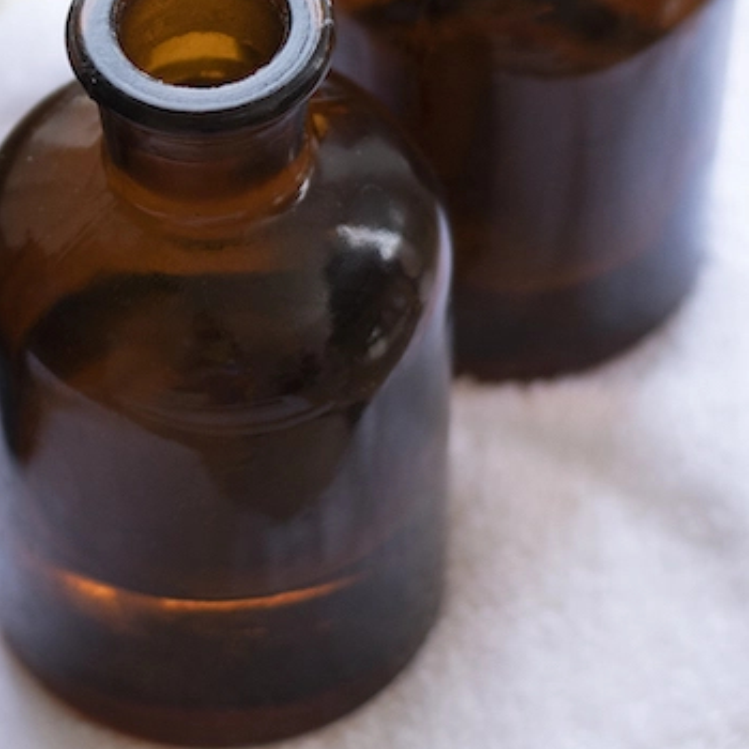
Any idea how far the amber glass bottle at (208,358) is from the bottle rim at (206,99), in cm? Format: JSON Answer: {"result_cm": 3.6}
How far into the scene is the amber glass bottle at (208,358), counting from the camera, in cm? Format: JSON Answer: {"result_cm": 48.2}
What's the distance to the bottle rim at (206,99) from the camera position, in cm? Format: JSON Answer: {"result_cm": 46.4}
